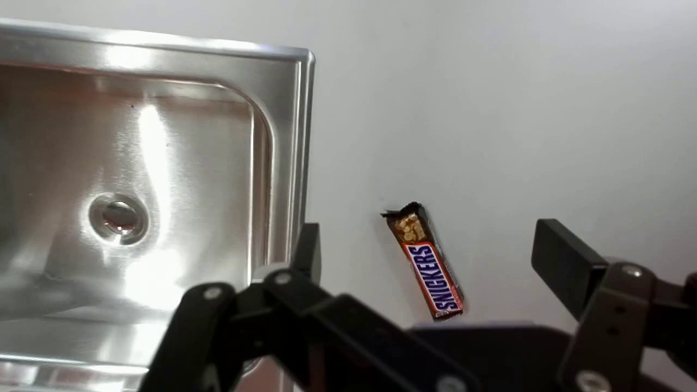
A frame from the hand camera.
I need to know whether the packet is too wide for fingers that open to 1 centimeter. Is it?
yes
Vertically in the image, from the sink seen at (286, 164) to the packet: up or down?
down
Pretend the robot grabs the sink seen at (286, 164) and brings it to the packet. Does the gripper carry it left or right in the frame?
right
